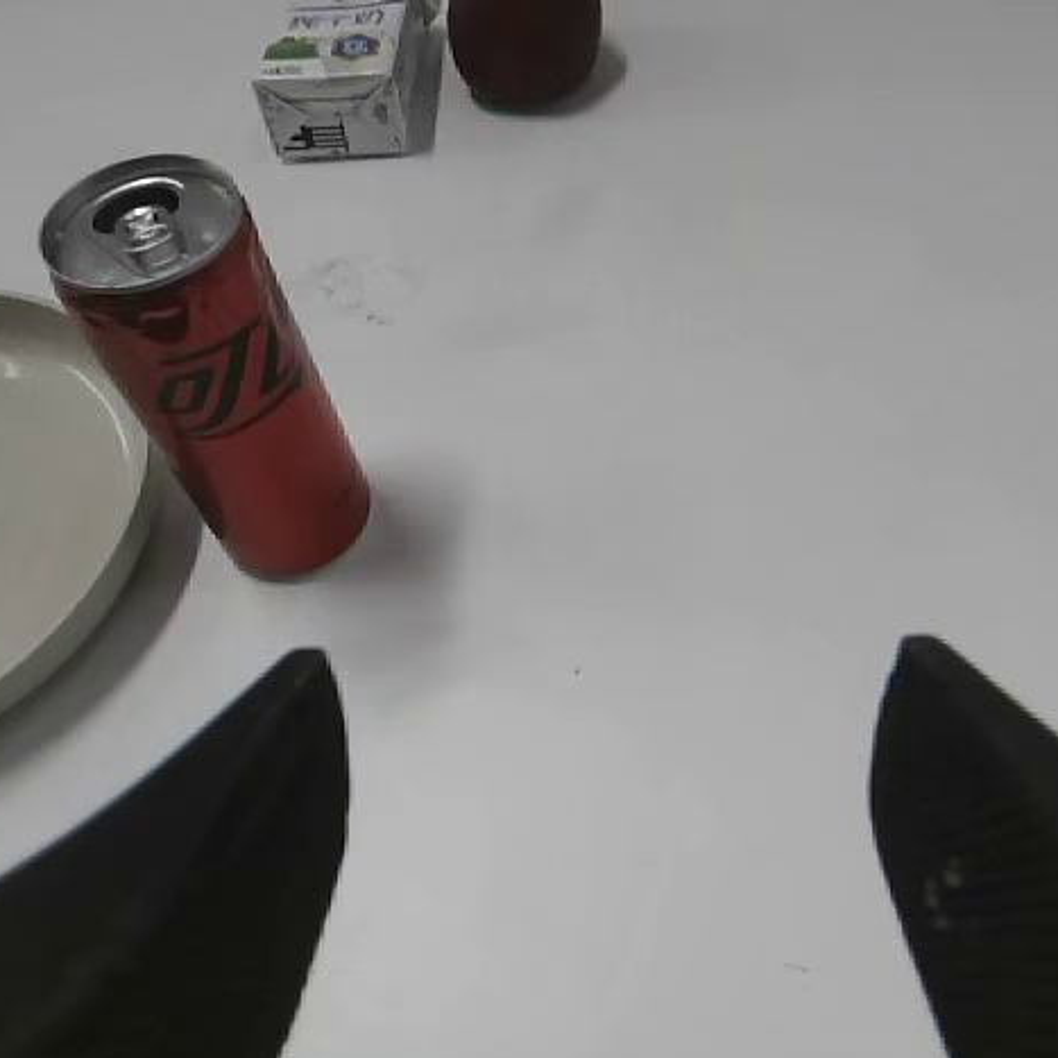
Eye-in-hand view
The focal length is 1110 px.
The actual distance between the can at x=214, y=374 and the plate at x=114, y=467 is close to 12.8 cm.
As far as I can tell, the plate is 41.4 cm from the camera.
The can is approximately 5.2 cm in width.
